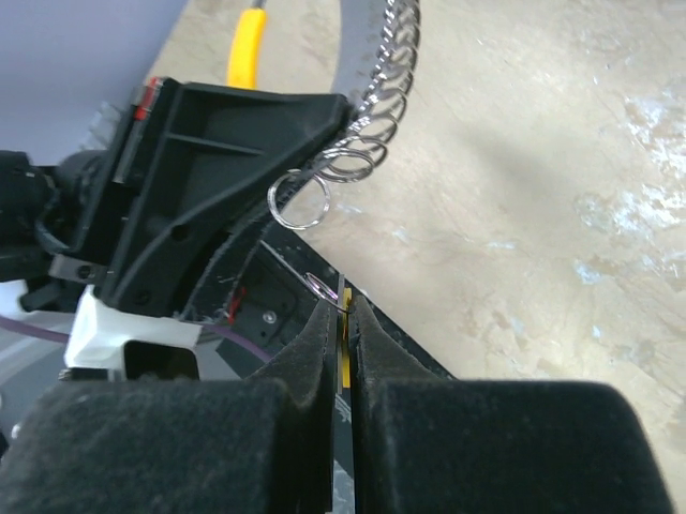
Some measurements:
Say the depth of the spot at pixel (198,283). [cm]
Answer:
about 18.9cm
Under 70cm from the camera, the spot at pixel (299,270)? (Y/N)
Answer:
Y
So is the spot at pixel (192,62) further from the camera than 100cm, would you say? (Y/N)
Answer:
N
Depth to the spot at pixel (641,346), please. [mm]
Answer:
about 327mm
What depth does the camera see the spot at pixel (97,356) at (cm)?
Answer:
about 19.3cm
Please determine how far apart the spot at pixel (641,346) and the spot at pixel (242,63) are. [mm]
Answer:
about 348mm
